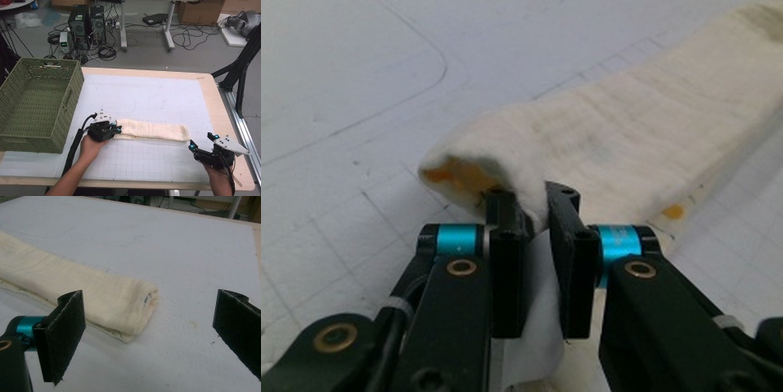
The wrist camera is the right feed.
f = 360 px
**Question:** Tell me the distance between the camera and the spot at [487, 192].
Options: 5.2 centimeters | 18.7 centimeters | 9.9 centimeters | 2.8 centimeters
**Answer:** 9.9 centimeters

**Question:** what depth is the spot at [272, 296] at
Options: 10.0 centimeters | 17.9 centimeters | 31.8 centimeters
**Answer:** 10.0 centimeters

**Question:** Estimate, in the real 3D scene, the distance from the towel at pixel [638, 123] to the spot at [272, 296].
Options: 31.8 centimeters | 15.2 centimeters
**Answer:** 15.2 centimeters

**Question:** Estimate, in the real 3D scene, the distance from the spot at [731, 63] to the spot at [610, 203].
Options: 32.3 centimeters | 16.1 centimeters | 8.0 centimeters | 4.0 centimeters
**Answer:** 16.1 centimeters

**Question:** Report the depth value at the towel at pixel [638, 123].
Options: 5.6 centimeters | 9.4 centimeters | 15.8 centimeters | 26.7 centimeters
**Answer:** 15.8 centimeters

**Question:** Could you estimate how far the spot at [731, 63] is from the camera?
Options: 37.7 centimeters | 21.4 centimeters
**Answer:** 21.4 centimeters

